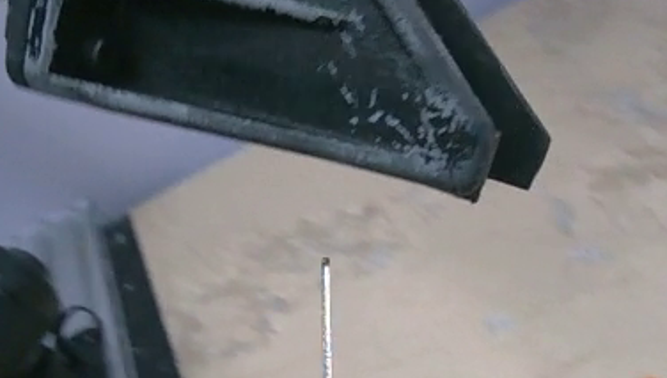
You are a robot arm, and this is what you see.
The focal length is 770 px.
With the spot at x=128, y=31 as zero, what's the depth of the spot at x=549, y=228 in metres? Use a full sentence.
The spot at x=549, y=228 sits deeper in the scene than the spot at x=128, y=31, by 0.327m.

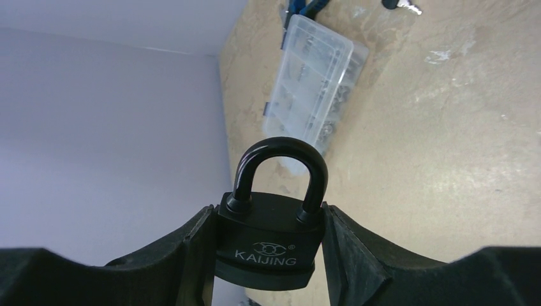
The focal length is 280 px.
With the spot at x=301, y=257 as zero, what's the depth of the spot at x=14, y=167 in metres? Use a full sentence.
The spot at x=14, y=167 sits deeper in the scene than the spot at x=301, y=257, by 0.455m.

